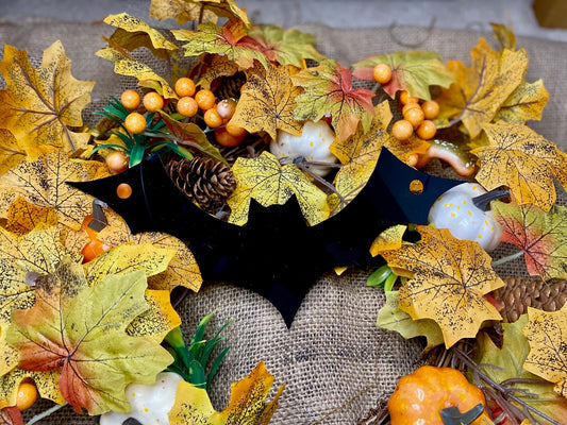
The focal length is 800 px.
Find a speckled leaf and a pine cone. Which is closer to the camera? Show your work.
Speckled leaf: at (88, 341), depth ≈ 41.6 cm
Pine cone: at (203, 181), depth ≈ 47.7 cm
Compare the depths: 41.6 < 47.7
Answer: speckled leaf
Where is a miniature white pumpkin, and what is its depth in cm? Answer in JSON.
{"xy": [466, 216], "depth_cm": 48.4}
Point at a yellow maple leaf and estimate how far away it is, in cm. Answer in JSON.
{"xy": [446, 283], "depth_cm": 45.9}
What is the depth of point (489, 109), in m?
0.53
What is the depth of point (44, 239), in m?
0.44
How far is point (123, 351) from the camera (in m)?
0.42
